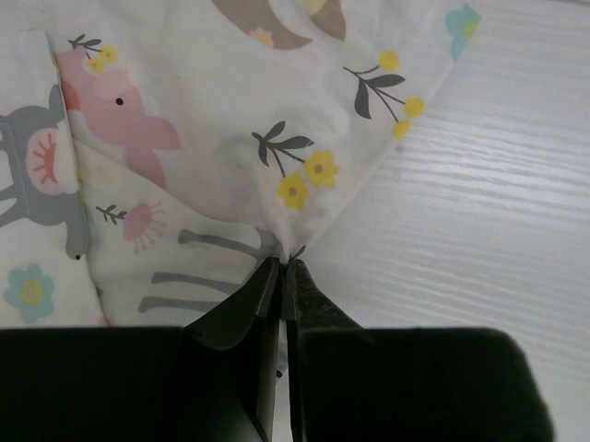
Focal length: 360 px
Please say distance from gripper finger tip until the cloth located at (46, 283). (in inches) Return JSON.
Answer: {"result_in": 4.1}
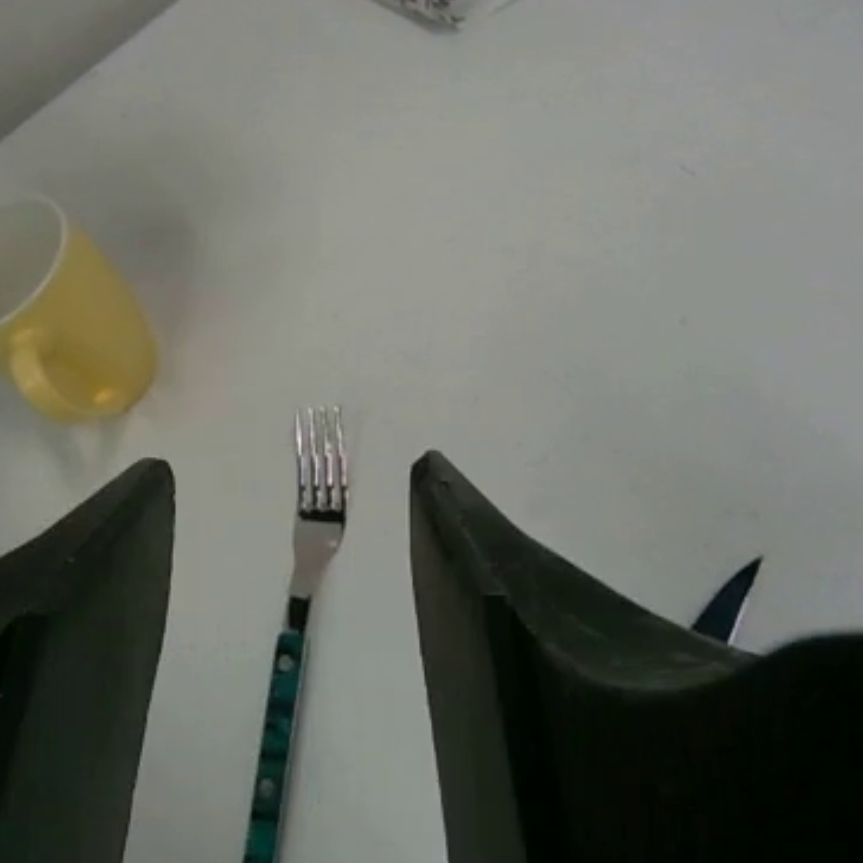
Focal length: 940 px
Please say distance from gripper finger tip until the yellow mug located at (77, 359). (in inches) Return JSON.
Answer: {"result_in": 12.2}
